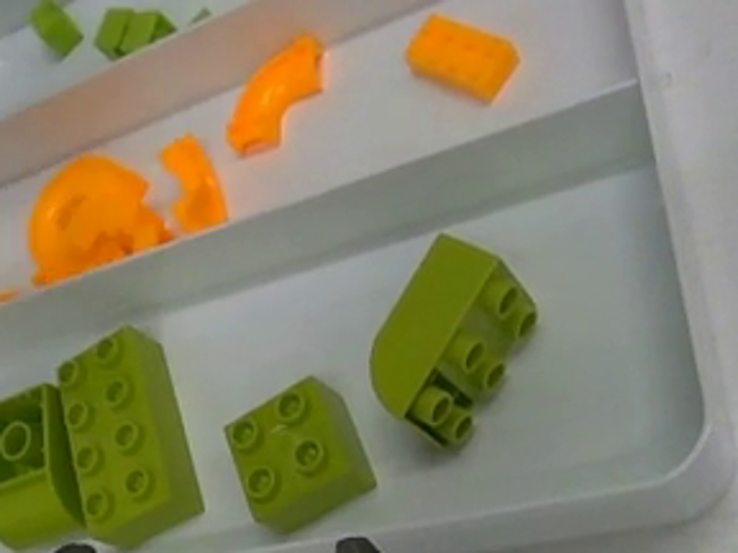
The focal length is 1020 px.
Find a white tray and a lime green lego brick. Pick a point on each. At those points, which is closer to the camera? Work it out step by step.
White tray: at (600, 439), depth ≈ 25.4 cm
Lime green lego brick: at (129, 444), depth ≈ 30.4 cm
Comparison: 25.4 < 30.4
Closer to the camera: white tray
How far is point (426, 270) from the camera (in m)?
0.257
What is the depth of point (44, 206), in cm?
37.9
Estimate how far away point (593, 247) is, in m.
0.269
